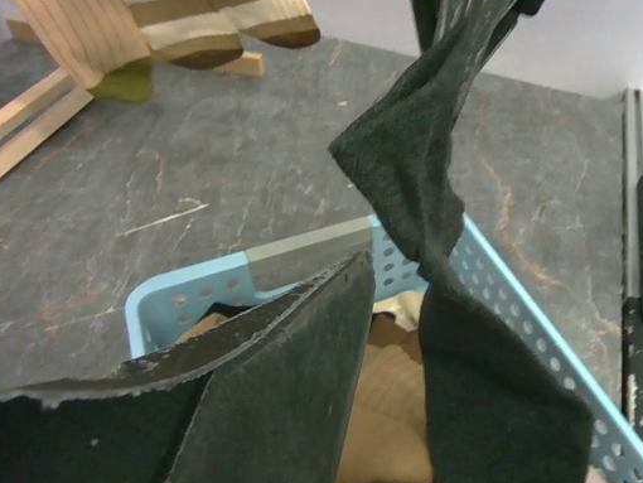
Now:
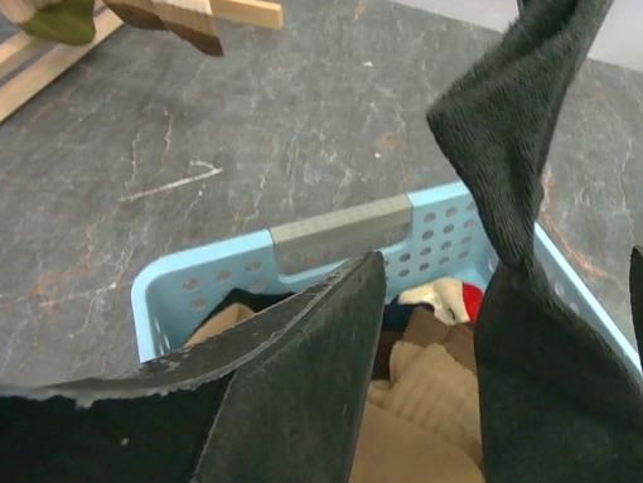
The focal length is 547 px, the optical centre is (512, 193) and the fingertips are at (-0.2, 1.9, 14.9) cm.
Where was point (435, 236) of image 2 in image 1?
[395, 253]
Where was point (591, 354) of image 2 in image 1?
[507, 341]
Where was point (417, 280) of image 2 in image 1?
[384, 294]
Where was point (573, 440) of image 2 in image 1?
[502, 415]
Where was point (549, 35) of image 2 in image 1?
[420, 85]
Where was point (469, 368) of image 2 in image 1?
[419, 363]
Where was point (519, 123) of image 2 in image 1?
[401, 150]
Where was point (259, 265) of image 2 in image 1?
[237, 282]
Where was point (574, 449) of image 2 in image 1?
[504, 422]
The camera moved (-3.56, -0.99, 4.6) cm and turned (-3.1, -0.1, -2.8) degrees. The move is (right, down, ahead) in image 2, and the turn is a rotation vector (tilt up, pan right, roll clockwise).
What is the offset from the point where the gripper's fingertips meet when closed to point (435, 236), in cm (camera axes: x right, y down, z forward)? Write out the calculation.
Same point in image 1: (395, 253)
Lens distortion: small
Corrected for the turn = (395, 253) rotated by (3.1, 0.1, 2.8) degrees = (394, 217)
Parallax in x = 394 − 435 = -41 px
Pixels from centre = 394 − 512 = -118 px
Depth = (focal length × move right − pixels from centre × move ahead) ÷ parallax = (547 × (-3.56) − (-118) × 4.6) ÷ (-41) = (-1947.32 − (-542.8)) ÷ (-41) = -1404.52 ÷ (-41) = 34.3 cm
Right of the camera = (x − centre x) × depth ÷ focal length = (435 − 512) × 34.3 ÷ 547 = -4.8 cm
Down from the camera = (y − centre y) × depth ÷ focal length = (236 − 193) × 34.3 ÷ 547 = 2.7 cm
Offset = (right, down, depth) − fingertips = (-4.8, 2.7, 34.3) − (-0.2, 1.9, 14.9) = (-4.6, 0.8, 19.4) cm
Would closing now pinch that exact spot? no
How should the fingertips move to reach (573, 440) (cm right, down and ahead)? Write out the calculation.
Same point in image 1: (502, 415)
Lens distortion: small
Corrected for the turn = (502, 415) rotated by (3.1, 0.1, 2.8) degrees = (493, 381)
Parallax in x = 493 − 573 = -80 px
Pixels from centre = 493 − 512 = -19 px
Depth = (focal length × move right − pixels from centre × move ahead) ÷ parallax = (547 × (-3.56) − (-19) × 4.6) ÷ (-80) = (-1947.32 − (-87.4)) ÷ (-80) = -1859.92 ÷ (-80) = 23.2 cm
Right of the camera = (x − centre x) × depth ÷ focal length = (573 − 512) × 23.2 ÷ 547 = 2.6 cm
Down from the camera = (y − centre y) × depth ÷ focal length = (440 − 193) × 23.2 ÷ 547 = 10.5 cm
Offset = (right, down, depth) − fingertips = (2.6, 10.5, 23.2) − (-0.2, 1.9, 14.9) = (2.8, 8.6, 8.3) cm
Would closing now pinch that exact spot? no
